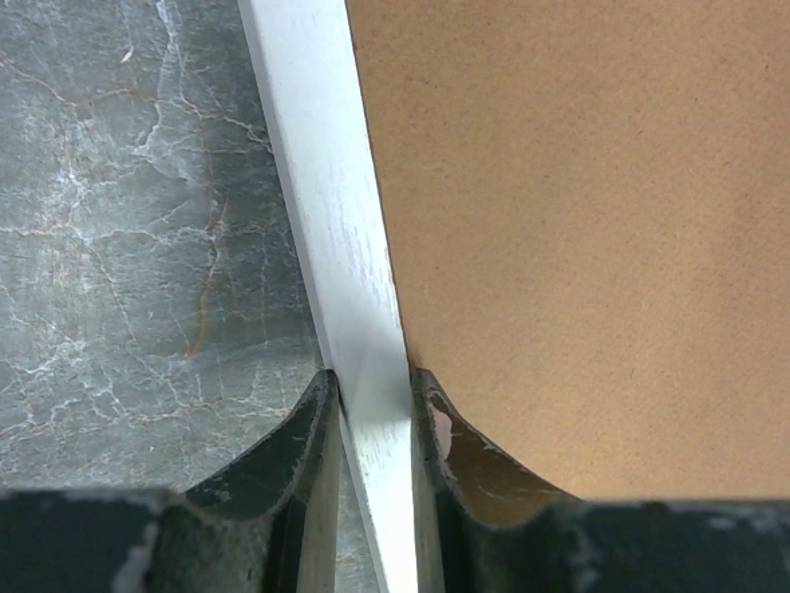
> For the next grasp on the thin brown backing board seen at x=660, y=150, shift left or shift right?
Right
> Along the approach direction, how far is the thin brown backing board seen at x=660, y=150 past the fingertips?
Approx. 4.8 centimeters
